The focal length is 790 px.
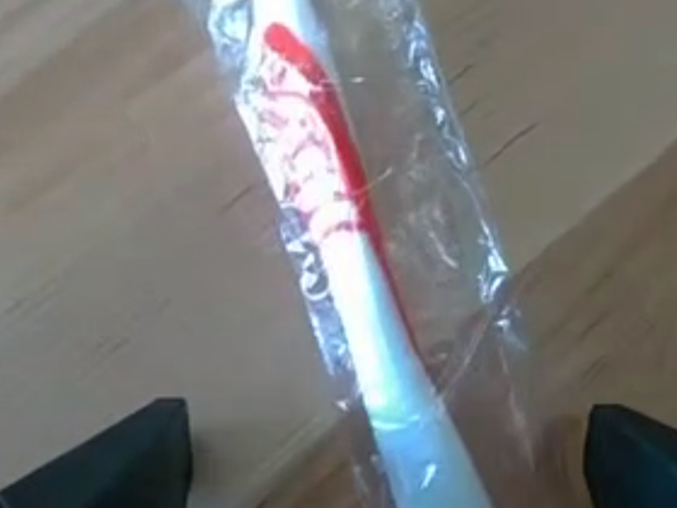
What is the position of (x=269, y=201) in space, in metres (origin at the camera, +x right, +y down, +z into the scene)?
(-0.010, -0.007, 0.115)

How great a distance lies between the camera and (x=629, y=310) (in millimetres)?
116

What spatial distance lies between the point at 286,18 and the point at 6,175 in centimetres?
4.7

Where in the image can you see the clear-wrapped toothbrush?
(346, 284)

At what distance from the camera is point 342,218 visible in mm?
110

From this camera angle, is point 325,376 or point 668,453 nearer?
point 668,453

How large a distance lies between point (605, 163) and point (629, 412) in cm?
4.0

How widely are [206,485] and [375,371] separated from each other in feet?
0.092

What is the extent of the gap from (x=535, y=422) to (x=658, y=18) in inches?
2.64

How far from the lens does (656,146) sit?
122 millimetres

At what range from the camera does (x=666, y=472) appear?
84mm

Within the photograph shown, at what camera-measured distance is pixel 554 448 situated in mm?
110

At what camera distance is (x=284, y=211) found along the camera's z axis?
0.115m

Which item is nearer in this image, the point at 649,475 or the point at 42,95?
the point at 649,475

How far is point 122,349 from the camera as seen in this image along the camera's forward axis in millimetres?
108

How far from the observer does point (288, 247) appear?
113 millimetres

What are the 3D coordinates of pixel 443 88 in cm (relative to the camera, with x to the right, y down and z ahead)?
(1.6, -2.5, 12.1)
